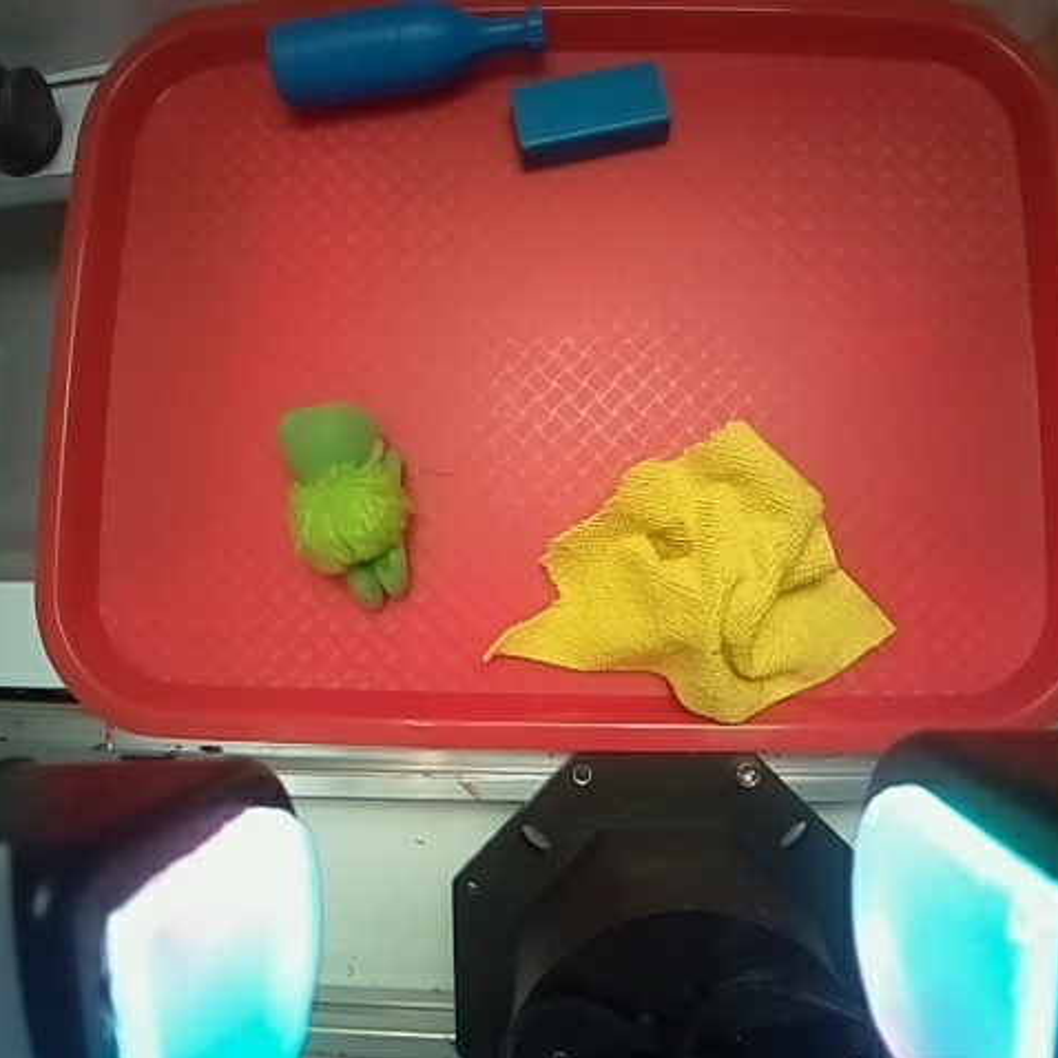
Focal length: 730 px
Input: Is the fuzzy yellow-green plush turtle too wide for the jaws at an opening of 10 centimetres?
[a] Yes
[b] No
Output: [b]
Input: Could you check if the yellow cloth near [707, 581] is to the left or right of the blue bottle in this image?
[a] right
[b] left
Output: [a]
Input: Seen from the wrist camera, is moving the blue block near [589, 113] toward the blue bottle a move to the right or to the left?
[a] right
[b] left
Output: [b]
Input: With the yellow cloth near [707, 581] as the fixed target, is the blue bottle moved down or up in the image?
[a] up
[b] down
Output: [b]
Input: The fuzzy yellow-green plush turtle stays where it is. Does the blue bottle need to move up or down in the image to get there?
[a] up
[b] down
Output: [b]
Input: Vertical direction only, in the image: which way is the fuzzy yellow-green plush turtle from the blue block near [589, 113], up or down?
[a] down
[b] up
Output: [a]
